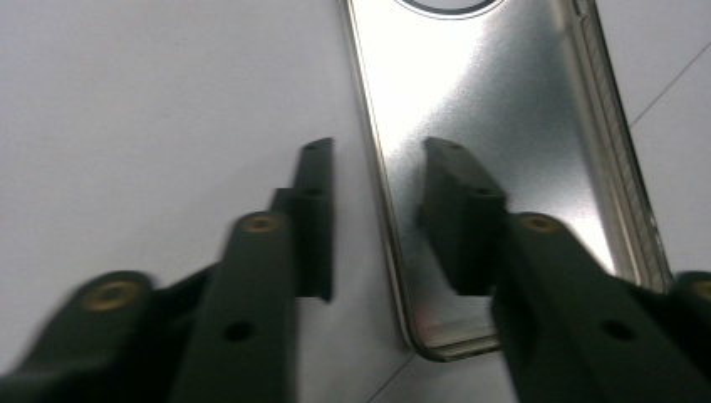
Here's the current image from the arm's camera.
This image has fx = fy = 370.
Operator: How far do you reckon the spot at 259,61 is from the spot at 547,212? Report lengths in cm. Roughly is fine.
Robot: About 10 centimeters.
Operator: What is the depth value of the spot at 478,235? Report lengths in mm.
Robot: About 74 millimeters.
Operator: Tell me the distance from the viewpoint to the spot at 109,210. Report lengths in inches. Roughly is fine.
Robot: About 4 inches.
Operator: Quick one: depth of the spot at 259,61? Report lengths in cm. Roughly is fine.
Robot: About 11 centimeters.
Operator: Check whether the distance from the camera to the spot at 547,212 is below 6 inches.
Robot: Yes.
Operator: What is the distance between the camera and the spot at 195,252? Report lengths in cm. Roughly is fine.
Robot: About 10 centimeters.
